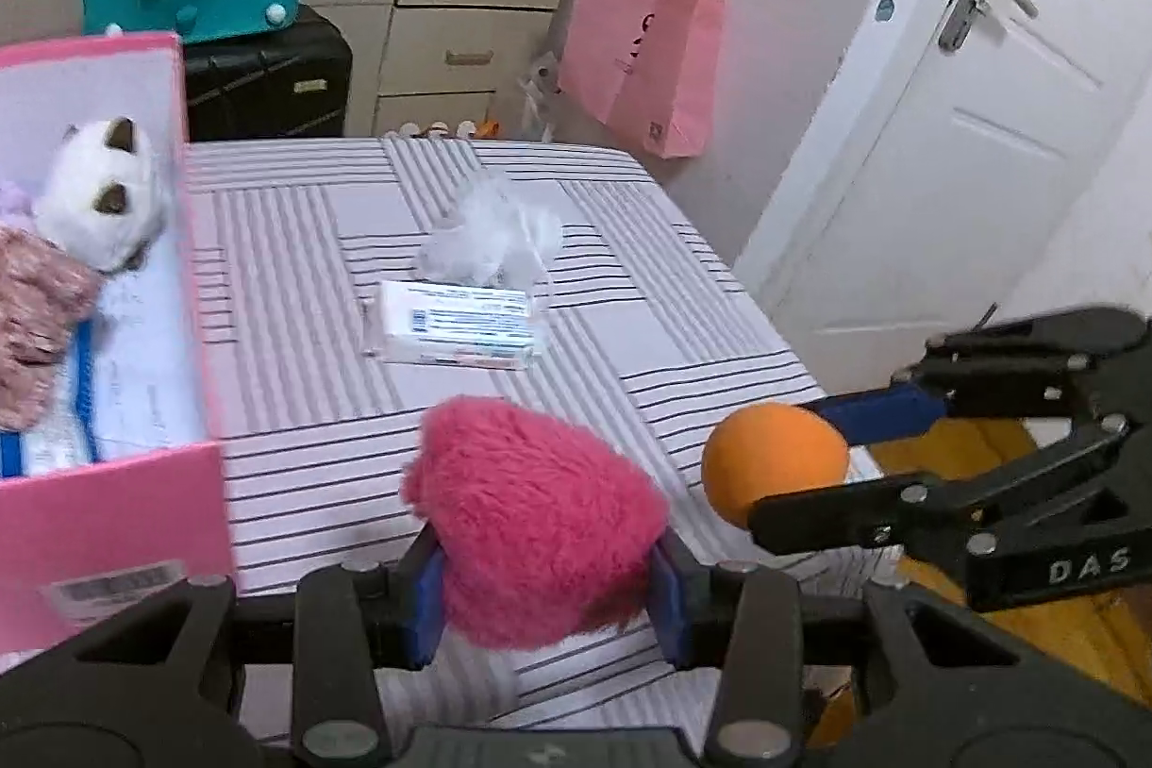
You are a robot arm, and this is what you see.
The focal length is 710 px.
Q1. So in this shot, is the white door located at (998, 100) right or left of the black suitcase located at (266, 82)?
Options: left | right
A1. right

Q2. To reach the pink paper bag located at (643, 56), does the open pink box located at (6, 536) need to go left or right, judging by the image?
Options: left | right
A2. right

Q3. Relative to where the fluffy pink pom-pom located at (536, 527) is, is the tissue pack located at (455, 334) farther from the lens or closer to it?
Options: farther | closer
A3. farther

